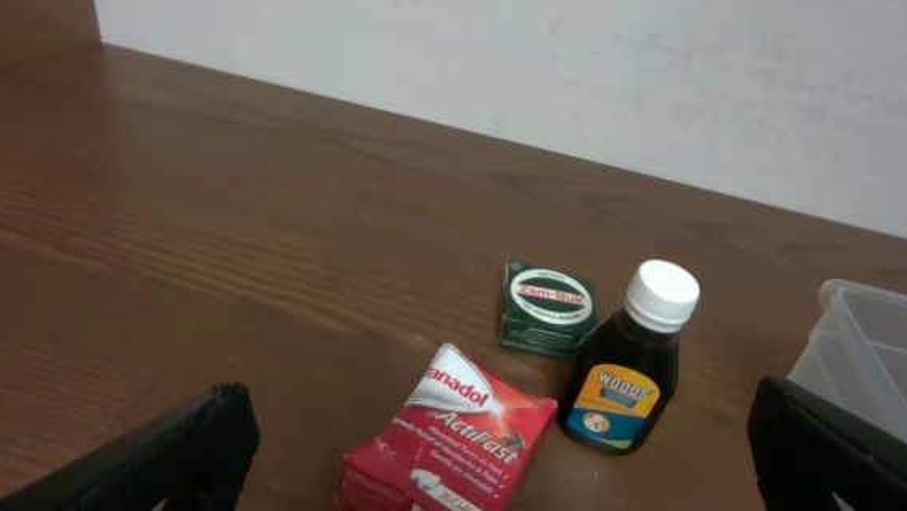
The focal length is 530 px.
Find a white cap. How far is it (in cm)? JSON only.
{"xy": [664, 295], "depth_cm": 23.0}
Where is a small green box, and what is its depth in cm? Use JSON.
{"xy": [550, 307], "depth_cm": 33.9}
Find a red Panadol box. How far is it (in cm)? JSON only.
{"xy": [451, 431], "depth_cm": 23.5}
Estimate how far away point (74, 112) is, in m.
0.48
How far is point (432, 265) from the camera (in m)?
0.40
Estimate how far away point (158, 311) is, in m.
0.31
